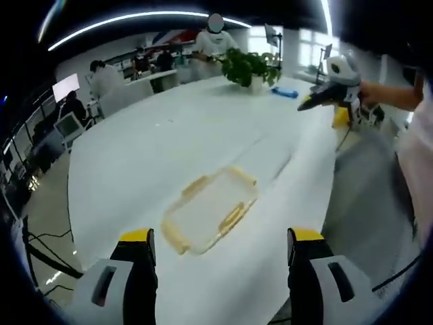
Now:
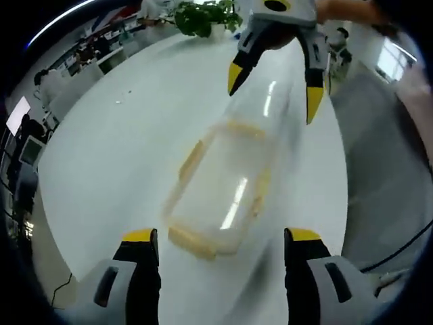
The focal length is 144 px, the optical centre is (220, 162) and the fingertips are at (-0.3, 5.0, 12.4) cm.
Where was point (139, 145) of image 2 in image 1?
[163, 164]
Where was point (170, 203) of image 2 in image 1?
[170, 210]
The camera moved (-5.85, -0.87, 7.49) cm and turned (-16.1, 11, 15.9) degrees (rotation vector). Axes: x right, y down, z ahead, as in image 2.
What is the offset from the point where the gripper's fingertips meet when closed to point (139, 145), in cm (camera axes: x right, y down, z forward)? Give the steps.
Same point in image 1: (163, 164)
Lens distortion: too large to triangulate
Depth by eye: about 23.2 cm
Right of the camera: about -15.0 cm
Down from the camera: about -3.1 cm
Offset = (right, down, depth) - fingertips = (-15.0, -3.1, 23.2) - (-0.3, 5.0, 12.4) = (-14.7, -8.1, 10.8) cm
Would closing now pinch that exact spot? no
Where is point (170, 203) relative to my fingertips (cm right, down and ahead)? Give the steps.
Same point in image 1: (170, 210)
Lens distortion: too large to triangulate
Depth by eye: about 18.0 cm
Right of the camera: about -6.7 cm
Down from the camera: about 5.5 cm
Offset = (right, down, depth) - fingertips = (-6.7, 5.5, 18.0) - (-0.3, 5.0, 12.4) = (-6.4, 0.5, 5.6) cm
Would closing now pinch that exact spot? no
